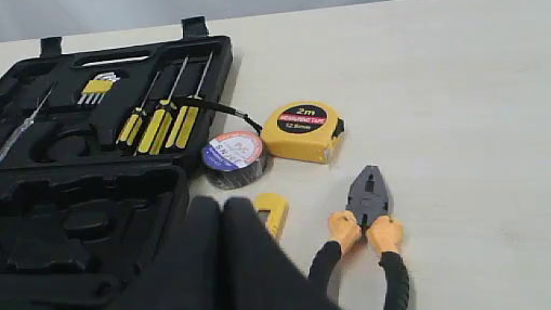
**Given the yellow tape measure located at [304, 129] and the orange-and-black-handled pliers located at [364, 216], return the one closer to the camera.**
the orange-and-black-handled pliers

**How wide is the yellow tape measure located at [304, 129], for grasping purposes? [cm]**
6.1 centimetres

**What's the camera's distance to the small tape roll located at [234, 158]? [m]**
0.424 metres

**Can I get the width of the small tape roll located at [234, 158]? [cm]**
5.0 centimetres

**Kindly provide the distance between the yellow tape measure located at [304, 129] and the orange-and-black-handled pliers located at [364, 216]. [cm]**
9.5 centimetres

